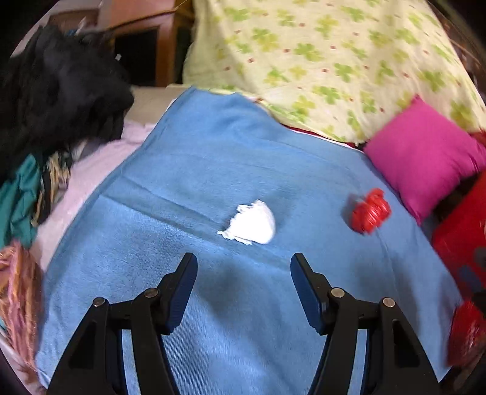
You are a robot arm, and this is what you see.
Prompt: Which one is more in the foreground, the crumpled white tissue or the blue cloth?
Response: The crumpled white tissue

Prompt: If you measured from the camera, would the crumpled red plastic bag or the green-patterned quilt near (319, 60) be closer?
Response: The crumpled red plastic bag

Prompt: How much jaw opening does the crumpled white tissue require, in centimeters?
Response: 5.6 centimetres

